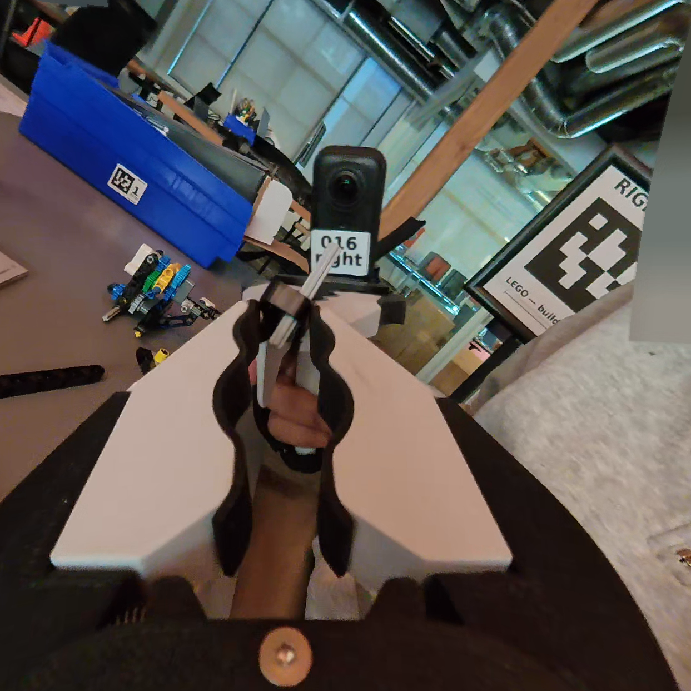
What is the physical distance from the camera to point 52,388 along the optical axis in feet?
0.710

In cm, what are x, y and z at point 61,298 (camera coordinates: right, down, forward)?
(-19.8, -3.1, 28.6)

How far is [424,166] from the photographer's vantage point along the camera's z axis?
2887 mm

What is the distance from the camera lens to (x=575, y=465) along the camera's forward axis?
23.8 cm

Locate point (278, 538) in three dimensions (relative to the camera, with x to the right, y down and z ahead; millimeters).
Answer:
(-43, 114, 259)

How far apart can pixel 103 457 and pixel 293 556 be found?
0.210 metres

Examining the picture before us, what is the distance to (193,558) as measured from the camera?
0.064 m

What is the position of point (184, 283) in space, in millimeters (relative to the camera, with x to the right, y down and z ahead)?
(-125, -46, 327)

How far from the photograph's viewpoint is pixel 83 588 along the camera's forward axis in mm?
56

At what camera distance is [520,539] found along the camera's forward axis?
0.070m

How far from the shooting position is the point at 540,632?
5.9 centimetres

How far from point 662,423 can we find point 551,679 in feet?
0.722

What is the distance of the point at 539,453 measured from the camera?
0.834 ft

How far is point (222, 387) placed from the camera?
0.309 feet
